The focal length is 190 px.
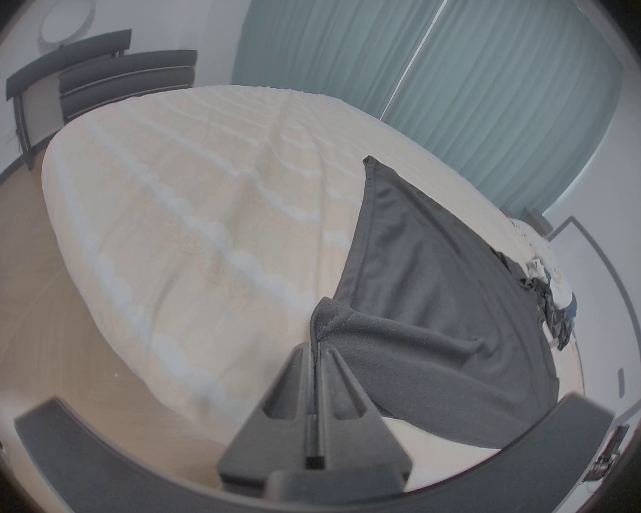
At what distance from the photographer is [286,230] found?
156 mm

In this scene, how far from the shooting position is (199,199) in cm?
14.0

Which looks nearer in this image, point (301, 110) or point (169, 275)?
point (169, 275)

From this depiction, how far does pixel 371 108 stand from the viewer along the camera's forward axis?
4.025ft

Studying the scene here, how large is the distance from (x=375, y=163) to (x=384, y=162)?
0.272 feet

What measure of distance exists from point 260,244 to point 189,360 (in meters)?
0.092

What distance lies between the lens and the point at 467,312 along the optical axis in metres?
0.182

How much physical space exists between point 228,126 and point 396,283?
1.077ft

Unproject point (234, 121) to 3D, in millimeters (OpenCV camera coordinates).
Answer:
(-148, -232, 257)

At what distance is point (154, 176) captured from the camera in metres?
0.134

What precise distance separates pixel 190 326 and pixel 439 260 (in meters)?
0.261

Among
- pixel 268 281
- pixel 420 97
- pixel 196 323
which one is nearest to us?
pixel 196 323

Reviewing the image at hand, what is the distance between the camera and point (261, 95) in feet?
1.396

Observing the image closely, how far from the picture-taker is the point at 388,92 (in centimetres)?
108.7

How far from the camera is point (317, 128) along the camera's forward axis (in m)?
0.364

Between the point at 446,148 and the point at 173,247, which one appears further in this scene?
the point at 446,148

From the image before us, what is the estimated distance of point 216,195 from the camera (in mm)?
149

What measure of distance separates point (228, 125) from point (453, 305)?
0.404 metres

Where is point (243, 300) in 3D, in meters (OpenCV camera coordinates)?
(-0.048, 0.028, 0.110)

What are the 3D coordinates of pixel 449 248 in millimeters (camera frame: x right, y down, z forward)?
(194, -11, 248)

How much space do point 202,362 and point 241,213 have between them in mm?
114

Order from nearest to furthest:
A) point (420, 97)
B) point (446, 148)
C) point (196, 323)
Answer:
1. point (196, 323)
2. point (420, 97)
3. point (446, 148)

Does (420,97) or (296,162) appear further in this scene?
(420,97)
